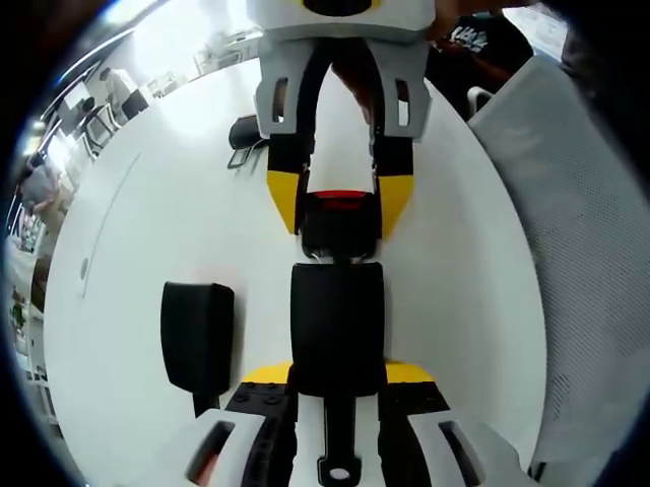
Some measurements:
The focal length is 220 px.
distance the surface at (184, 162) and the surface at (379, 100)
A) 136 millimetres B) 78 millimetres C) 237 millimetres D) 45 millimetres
C
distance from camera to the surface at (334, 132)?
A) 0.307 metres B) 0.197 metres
B
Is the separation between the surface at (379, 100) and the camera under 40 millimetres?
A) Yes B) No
B
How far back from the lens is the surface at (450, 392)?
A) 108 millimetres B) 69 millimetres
A
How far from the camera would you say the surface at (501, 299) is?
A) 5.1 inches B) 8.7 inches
A
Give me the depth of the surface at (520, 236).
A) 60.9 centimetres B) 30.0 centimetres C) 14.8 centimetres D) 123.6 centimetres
C
